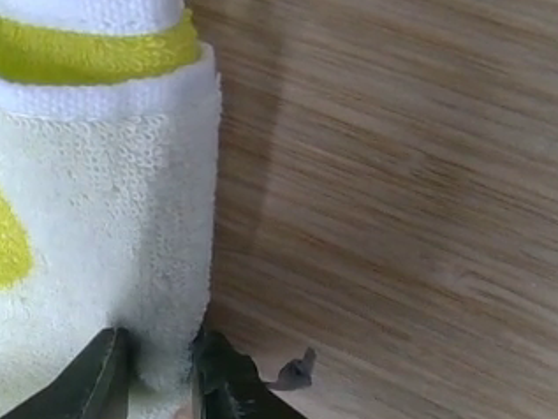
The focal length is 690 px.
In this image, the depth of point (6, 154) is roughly 12.4 cm.
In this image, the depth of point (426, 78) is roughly 11.5 cm.
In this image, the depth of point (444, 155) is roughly 11.8 cm.
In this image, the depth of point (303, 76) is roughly 12.1 cm.
